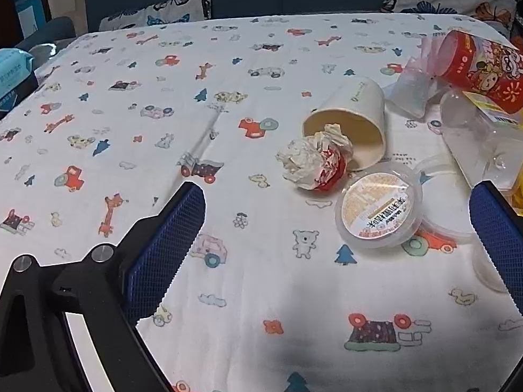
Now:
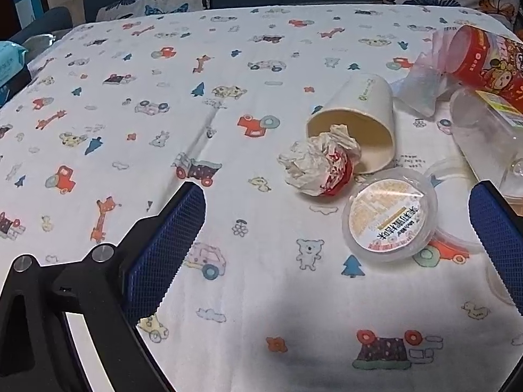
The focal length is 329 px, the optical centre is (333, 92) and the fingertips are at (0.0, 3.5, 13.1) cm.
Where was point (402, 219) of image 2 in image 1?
[390, 209]
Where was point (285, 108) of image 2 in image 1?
[283, 111]
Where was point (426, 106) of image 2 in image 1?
[417, 107]
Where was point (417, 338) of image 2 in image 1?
[406, 322]
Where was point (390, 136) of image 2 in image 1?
[381, 135]
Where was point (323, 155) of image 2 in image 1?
[317, 152]
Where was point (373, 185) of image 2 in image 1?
[364, 178]
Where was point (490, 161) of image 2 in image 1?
[475, 156]
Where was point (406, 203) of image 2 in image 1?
[394, 195]
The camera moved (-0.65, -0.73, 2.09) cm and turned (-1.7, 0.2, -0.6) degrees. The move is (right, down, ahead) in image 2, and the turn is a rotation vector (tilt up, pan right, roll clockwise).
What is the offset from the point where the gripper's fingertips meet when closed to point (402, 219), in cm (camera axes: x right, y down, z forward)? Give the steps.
Match in image 1: (390, 209)
Lens distortion: too large to triangulate
Estimated depth ≈ 20.5 cm
Right of the camera ≈ 4.6 cm
Down from the camera ≈ 8.5 cm
Offset = (right, down, depth) − fingertips = (4.6, 8.5, 20.5) − (0.0, 3.5, 13.1) = (4.6, 5.0, 7.4) cm
Between the fingers? no
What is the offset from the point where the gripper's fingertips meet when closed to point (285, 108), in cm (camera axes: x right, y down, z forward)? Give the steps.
Match in image 1: (283, 111)
Lens distortion: small
Corrected for the turn = (283, 111) rotated by (1.7, -0.2, 0.6) degrees = (282, 101)
Shift in y = 101 − 108 = -7 px, too small to triangulate
Estimated depth ≈ 36.6 cm
Right of the camera = (x − centre x) × depth / focal length = (285 − 333) × 36.6 / 329 = -5.3 cm
Down from the camera = (y − centre y) × depth / focal length = (108 − 92) × 36.6 / 329 = 1.8 cm
Offset = (right, down, depth) − fingertips = (-5.3, 1.8, 36.6) − (0.0, 3.5, 13.1) = (-5.3, -1.7, 23.5) cm
Between the fingers? no
